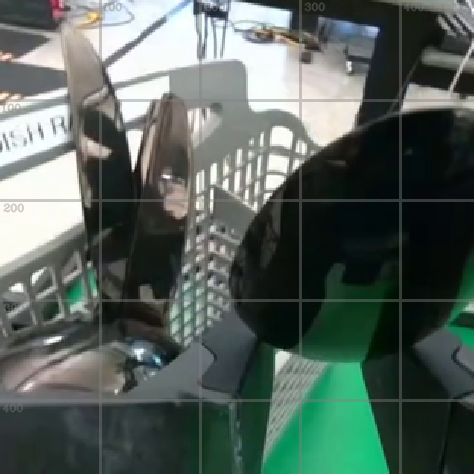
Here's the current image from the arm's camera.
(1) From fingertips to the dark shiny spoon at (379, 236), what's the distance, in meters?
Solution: approx. 0.051 metres
